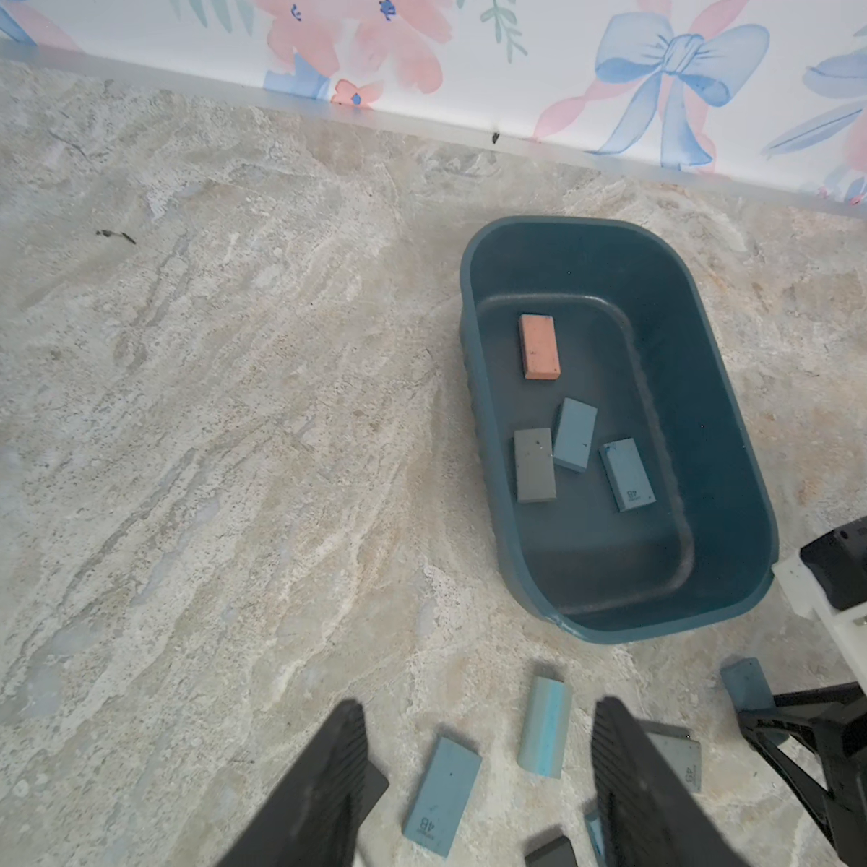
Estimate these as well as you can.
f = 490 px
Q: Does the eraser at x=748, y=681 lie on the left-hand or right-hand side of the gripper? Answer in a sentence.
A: That's right.
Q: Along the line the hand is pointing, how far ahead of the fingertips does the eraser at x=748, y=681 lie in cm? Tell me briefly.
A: Approx. 15.1 cm.
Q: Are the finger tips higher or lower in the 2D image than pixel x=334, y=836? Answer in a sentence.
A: The finger tips are higher in the 2D image.
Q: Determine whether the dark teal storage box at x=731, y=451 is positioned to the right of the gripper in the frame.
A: Yep
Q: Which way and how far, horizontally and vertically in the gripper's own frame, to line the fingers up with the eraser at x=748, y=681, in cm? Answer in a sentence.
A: Shift 17.1 cm right and 18.3 cm down.
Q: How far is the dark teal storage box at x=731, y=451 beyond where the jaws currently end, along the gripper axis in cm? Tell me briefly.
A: 20.4 cm or so.
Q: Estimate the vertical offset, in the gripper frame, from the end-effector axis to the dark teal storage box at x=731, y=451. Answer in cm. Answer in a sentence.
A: You'd move 5.4 cm down.
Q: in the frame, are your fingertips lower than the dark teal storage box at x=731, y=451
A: Yep.
